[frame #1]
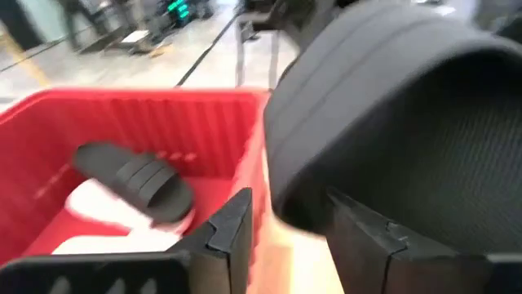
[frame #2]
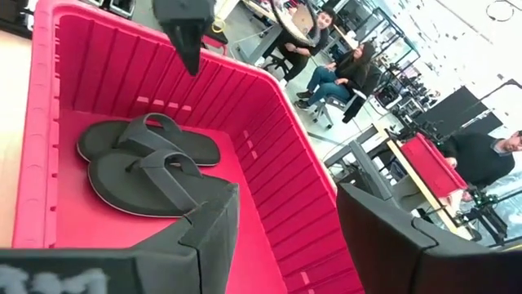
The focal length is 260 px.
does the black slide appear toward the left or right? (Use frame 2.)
Left.
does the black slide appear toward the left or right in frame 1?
Left.
